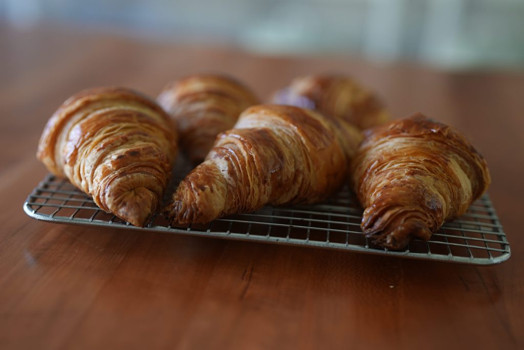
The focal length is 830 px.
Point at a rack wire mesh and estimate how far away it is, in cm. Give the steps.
Location: (291, 225)
Edge pixels: (23, 206), (507, 243)
Apparent size = sqrt((507 - 23)**2 + (243 - 206)**2) = 485 px
Actual size ~ 26.8 cm
Distance from the camera = focal length * actual size / apparent size = 830 * 26.8 / 485 = 45.9 cm
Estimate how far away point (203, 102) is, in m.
0.540
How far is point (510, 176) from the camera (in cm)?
55.6
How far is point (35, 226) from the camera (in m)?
0.461
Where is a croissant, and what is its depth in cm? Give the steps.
Location: (263, 166)
Edge pixels: (165, 210), (357, 131)
Apparent size = sqrt((357 - 165)**2 + (210 - 131)**2) = 208 px
Actual size ~ 11.5 cm
Distance from the camera = focal length * actual size / apparent size = 830 * 11.5 / 208 = 45.9 cm
